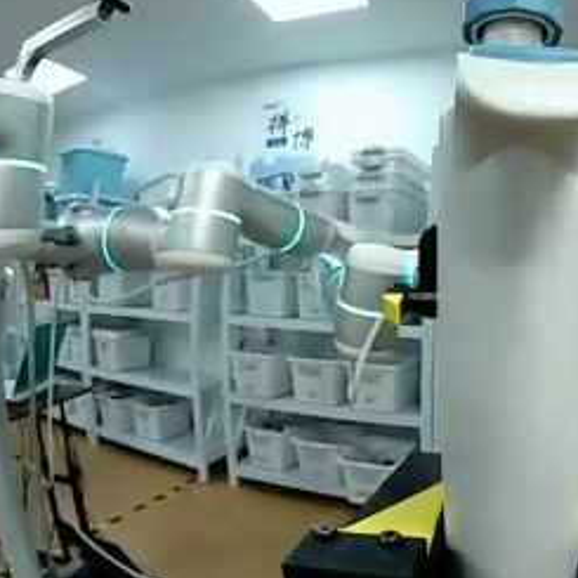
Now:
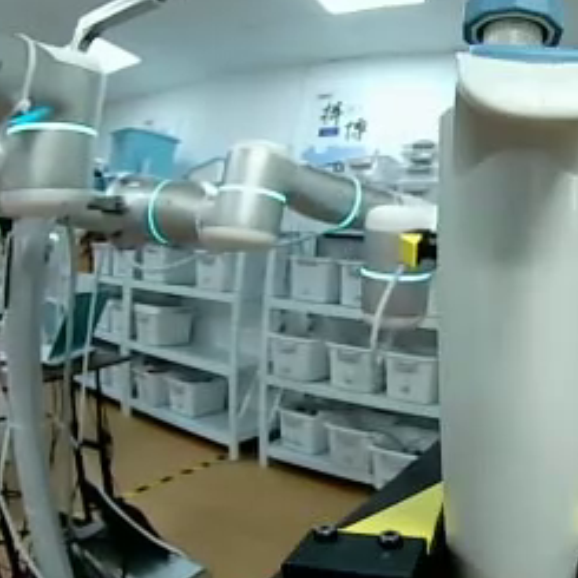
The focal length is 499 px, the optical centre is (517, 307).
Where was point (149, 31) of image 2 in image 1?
[93, 51]
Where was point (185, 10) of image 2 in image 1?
[128, 28]
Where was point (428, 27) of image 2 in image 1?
[372, 31]
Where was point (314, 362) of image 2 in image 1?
[276, 377]
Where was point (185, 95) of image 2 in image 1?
[130, 114]
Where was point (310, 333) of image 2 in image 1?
[270, 349]
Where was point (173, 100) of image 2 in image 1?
[119, 119]
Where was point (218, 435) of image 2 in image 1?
[186, 458]
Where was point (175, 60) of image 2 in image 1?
[120, 79]
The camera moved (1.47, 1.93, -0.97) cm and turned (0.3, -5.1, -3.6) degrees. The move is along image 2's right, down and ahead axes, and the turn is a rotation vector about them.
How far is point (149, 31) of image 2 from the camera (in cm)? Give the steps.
Same point in image 1: (93, 51)
Lens distortion: too large to triangulate
Estimated depth ~ 227.4 cm
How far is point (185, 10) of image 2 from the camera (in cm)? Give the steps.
Same point in image 1: (128, 28)
Lens distortion: too large to triangulate
Estimated depth ~ 212.1 cm
